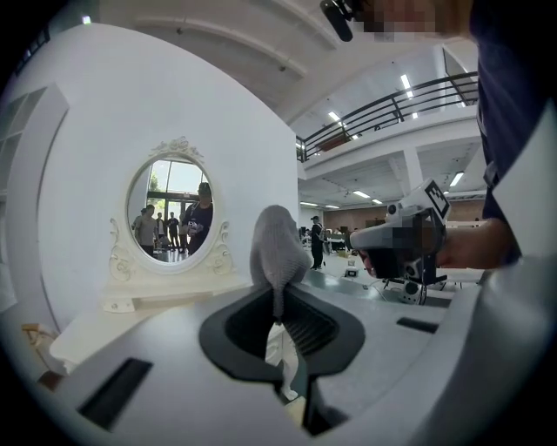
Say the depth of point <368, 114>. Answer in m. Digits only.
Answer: 2.092
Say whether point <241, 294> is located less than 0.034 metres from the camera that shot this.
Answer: no
